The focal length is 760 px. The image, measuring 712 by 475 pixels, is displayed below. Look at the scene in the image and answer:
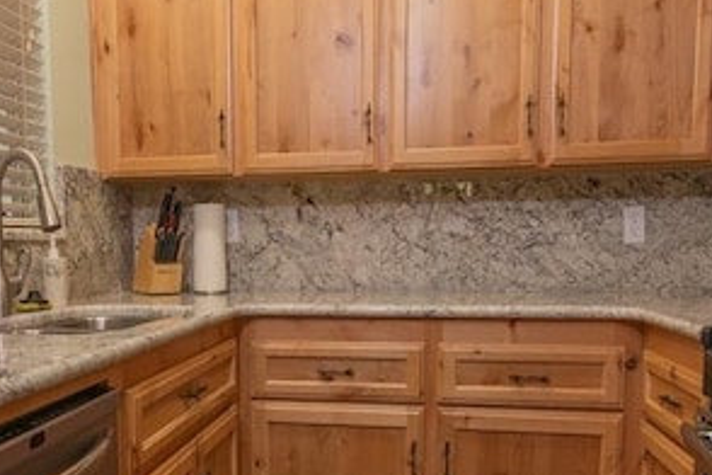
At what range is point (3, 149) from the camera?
2.02 meters

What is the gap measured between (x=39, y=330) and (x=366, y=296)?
1018mm

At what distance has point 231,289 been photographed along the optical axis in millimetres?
2652

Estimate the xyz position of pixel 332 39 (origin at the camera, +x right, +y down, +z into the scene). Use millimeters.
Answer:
(-79, -581, 2387)

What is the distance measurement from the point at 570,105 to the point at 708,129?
1.24 feet

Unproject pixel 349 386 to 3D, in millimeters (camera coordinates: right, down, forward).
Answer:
(-21, 417, 2096)

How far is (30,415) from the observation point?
1017 millimetres

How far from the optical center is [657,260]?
8.49 feet

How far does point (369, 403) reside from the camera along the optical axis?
2091mm

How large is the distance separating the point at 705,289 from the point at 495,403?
0.96 meters

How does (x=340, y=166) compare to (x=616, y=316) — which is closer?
(x=616, y=316)

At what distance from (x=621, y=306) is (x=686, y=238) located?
2.28 ft

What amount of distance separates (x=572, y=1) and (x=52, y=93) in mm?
1513

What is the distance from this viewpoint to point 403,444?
208 centimetres

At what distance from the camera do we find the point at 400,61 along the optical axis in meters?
2.35

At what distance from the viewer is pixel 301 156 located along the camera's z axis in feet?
7.85

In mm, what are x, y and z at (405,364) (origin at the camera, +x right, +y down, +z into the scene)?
(130, 351, 2078)

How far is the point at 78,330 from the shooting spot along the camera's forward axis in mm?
1800

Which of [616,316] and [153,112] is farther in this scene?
[153,112]

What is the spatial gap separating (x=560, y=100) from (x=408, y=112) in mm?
431
